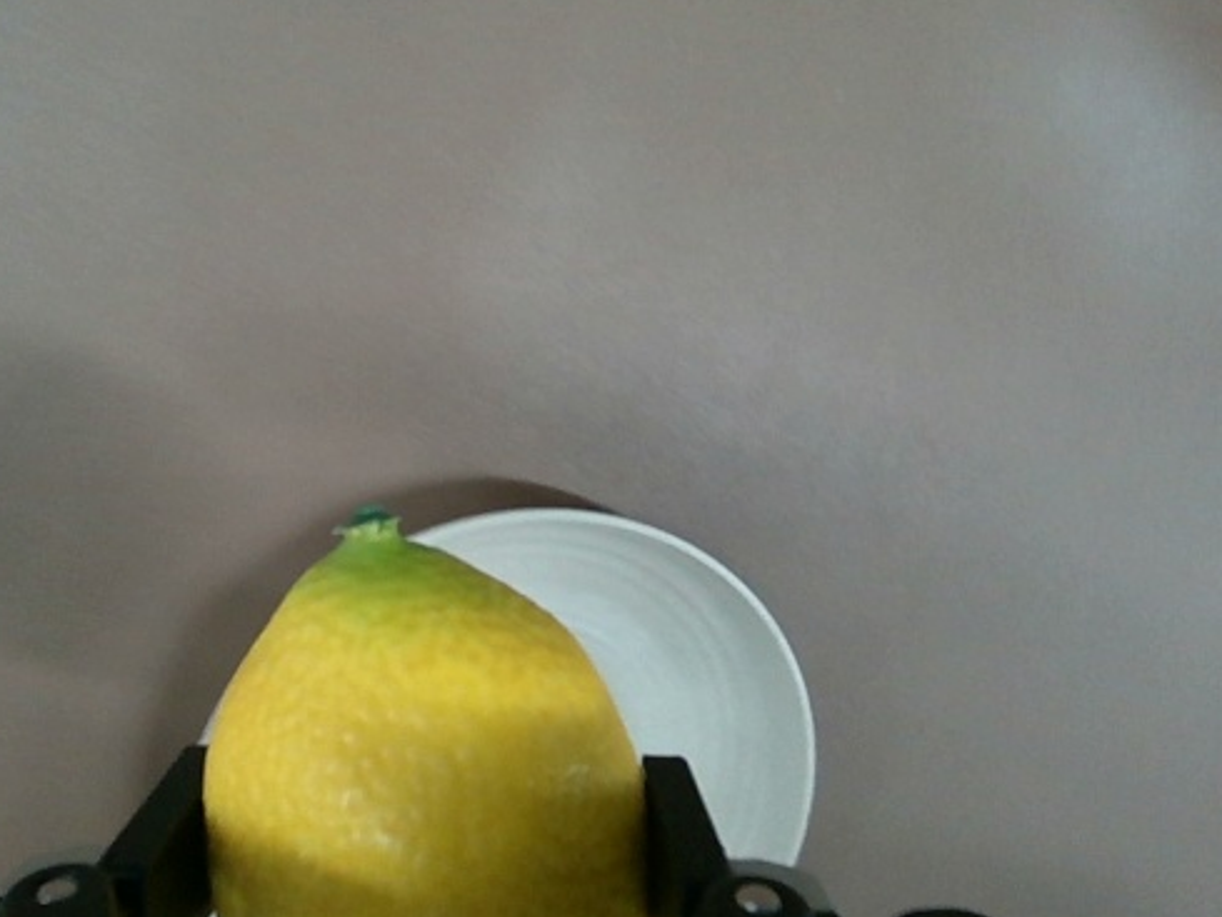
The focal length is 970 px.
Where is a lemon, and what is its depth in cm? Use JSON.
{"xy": [423, 775], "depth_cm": 12.2}
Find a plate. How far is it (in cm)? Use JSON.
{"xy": [683, 643], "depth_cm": 30.6}
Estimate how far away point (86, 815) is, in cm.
28.2
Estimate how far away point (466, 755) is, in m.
0.124
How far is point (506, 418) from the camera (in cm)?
29.0
